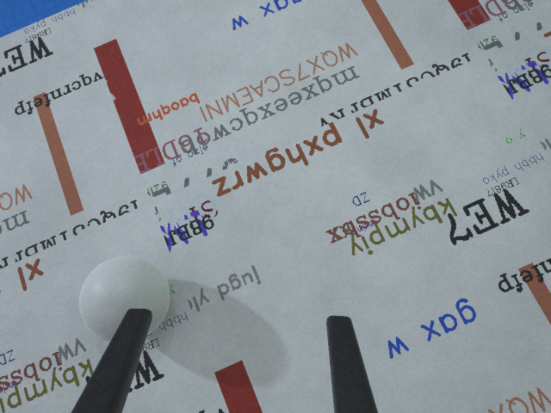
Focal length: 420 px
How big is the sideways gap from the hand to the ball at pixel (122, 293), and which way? 5.5 cm left
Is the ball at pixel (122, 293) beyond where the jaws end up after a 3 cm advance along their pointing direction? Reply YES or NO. YES
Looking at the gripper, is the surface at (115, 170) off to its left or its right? left
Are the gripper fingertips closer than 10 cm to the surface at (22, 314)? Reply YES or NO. NO
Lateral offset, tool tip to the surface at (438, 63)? 9.7 cm right
